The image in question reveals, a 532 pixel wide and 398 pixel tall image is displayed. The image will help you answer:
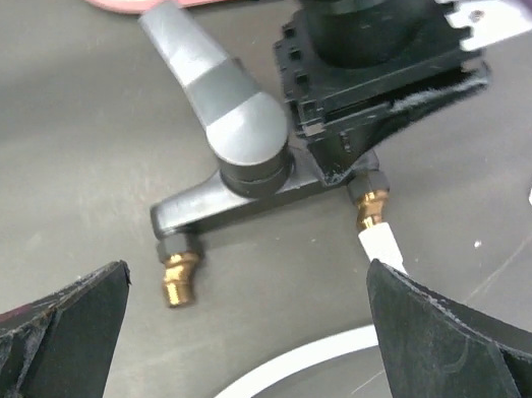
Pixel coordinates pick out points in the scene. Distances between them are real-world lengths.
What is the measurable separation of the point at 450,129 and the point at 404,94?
0.180 m

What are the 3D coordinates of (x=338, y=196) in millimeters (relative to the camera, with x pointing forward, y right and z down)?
(327, 59, -2)

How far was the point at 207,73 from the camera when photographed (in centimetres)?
23.9

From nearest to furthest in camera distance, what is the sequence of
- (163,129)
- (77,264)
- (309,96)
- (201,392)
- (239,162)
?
1. (309,96)
2. (239,162)
3. (201,392)
4. (77,264)
5. (163,129)

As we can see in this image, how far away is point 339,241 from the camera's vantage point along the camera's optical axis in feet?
1.019

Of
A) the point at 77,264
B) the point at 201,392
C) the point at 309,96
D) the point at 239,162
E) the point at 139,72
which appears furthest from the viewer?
the point at 139,72

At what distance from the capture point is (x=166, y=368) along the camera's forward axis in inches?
10.58

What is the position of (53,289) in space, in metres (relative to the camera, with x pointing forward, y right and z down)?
(0.288, -0.158, 0.067)

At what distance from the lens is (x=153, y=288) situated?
291 millimetres

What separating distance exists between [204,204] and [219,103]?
3.09 inches

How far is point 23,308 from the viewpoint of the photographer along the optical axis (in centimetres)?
9.8

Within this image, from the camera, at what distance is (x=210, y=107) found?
9.29 inches

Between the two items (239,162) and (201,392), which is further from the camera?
(201,392)

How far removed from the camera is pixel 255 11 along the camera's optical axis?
0.408m

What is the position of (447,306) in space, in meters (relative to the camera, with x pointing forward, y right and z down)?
(0.100, 0.046, 0.027)

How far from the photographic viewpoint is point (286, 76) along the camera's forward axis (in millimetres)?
217

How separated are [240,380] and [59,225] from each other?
0.184 meters

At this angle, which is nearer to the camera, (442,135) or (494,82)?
(442,135)

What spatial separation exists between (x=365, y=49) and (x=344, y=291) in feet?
0.578

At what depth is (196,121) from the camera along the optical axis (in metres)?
0.353

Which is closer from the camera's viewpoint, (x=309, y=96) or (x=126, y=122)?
(x=309, y=96)

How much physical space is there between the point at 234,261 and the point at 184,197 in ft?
0.201

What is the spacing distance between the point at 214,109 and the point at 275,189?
74 mm
